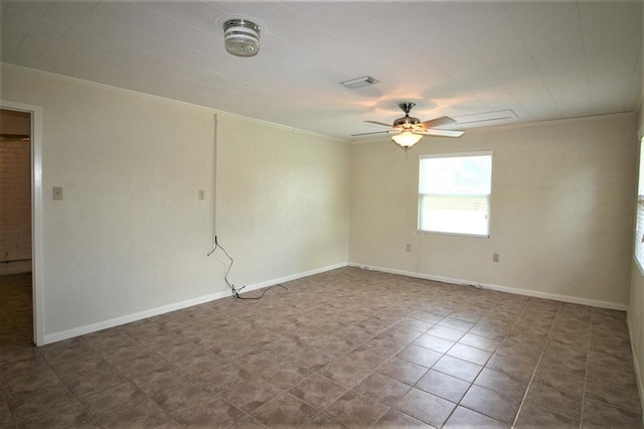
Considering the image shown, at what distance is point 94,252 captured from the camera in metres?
3.44

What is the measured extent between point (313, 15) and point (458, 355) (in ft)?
9.42

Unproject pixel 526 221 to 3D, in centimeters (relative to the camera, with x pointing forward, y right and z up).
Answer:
(492, 289, -9)

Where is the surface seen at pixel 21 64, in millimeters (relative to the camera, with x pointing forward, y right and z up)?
(2883, -2485, 1236)

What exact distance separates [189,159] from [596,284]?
5318 mm

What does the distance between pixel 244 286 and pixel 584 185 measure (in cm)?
470

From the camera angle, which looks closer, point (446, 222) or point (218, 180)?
point (218, 180)

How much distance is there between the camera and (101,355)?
2.93 meters

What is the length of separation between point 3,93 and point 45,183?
0.78 metres

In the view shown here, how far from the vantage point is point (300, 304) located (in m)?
4.39

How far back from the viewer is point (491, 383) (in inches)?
102

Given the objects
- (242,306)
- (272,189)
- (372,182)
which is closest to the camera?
(242,306)

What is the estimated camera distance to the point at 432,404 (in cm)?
232

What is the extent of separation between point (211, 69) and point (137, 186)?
1.60m

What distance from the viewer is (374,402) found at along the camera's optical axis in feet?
7.63

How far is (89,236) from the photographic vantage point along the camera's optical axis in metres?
3.40

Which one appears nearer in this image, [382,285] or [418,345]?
[418,345]

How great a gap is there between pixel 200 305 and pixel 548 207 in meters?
4.76

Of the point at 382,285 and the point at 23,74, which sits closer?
the point at 23,74

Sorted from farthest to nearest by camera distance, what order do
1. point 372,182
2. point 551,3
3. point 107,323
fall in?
point 372,182 → point 107,323 → point 551,3

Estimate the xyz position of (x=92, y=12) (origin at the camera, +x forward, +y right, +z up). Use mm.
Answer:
(2031, -1340, 1176)

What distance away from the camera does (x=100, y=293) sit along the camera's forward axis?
3490 millimetres

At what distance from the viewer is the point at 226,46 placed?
2.18 meters
